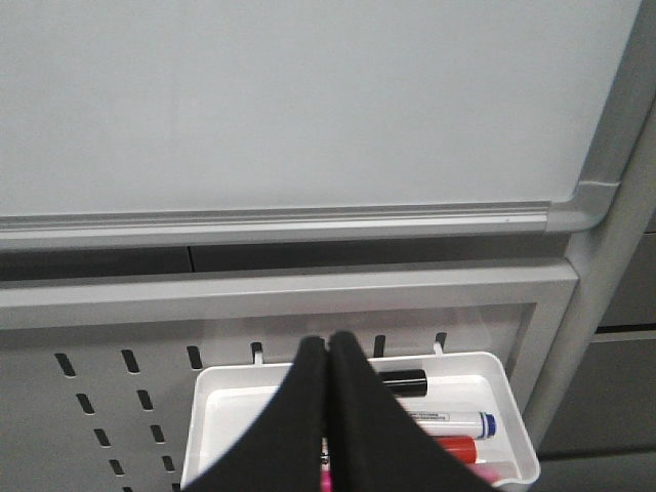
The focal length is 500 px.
<question>How far from the camera would you say the surface at (85, 467) is? No need to be exact. Don't use digits.</question>
<answer>Four hundred eleven millimetres</answer>
<question>Is the tray at (513, 411) or is the surface at (290, 43) the farther one from the camera?</question>
<answer>The tray at (513, 411)</answer>
<question>What's the z-distance of the white marker at (451, 420) from the camera? No need to be exact. Don't use digits.</question>
<answer>Three hundred fourteen millimetres</answer>
<question>Okay, the surface at (246, 170) versus the surface at (176, 319): which one's closer to the camera?</question>
<answer>The surface at (246, 170)</answer>
<question>how far away is the surface at (436, 162) from the camera in this shot
No need to be exact. Don't use digits.</question>
<answer>Two hundred fifty-seven millimetres</answer>
<question>So how far is the white marker at (451, 420) from the tray at (513, 411)? No need to be exact. Don't use digits.</question>
<answer>Thirty-eight millimetres</answer>
